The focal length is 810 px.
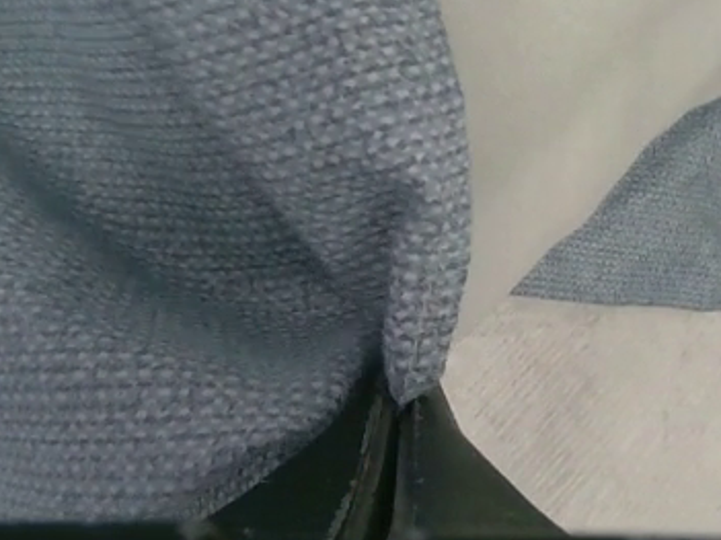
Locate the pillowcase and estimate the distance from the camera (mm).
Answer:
(155, 157), 148 mm

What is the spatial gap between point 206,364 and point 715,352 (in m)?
0.253

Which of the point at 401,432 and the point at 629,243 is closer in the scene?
the point at 401,432

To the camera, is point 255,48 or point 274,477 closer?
point 274,477

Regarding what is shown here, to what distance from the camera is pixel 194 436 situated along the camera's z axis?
13.8cm

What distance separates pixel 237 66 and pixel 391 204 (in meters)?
0.032

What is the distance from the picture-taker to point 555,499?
312 mm

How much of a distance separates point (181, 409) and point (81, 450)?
0.068ft

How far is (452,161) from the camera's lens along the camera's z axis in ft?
0.421

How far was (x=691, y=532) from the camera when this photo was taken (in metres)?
0.334

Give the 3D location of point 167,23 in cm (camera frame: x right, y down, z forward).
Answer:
(-2.9, -3.8, 12.8)

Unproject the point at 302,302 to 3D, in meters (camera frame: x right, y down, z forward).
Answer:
(-0.010, 0.006, 0.145)

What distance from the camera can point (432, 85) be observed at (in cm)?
12.9

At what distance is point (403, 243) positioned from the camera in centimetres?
12.9

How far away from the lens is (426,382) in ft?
0.425

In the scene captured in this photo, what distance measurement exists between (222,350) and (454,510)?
0.237 ft

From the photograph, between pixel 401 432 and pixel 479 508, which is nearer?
pixel 479 508

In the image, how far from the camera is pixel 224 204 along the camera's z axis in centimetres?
14.4
